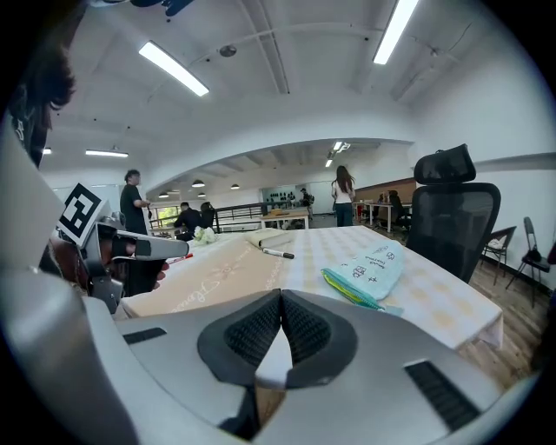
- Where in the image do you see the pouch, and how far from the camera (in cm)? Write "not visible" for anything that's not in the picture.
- (365, 274), 23.7 centimeters
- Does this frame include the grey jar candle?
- No.
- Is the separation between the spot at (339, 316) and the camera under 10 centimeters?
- Yes.
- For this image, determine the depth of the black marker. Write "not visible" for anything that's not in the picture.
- 47.4 centimeters.
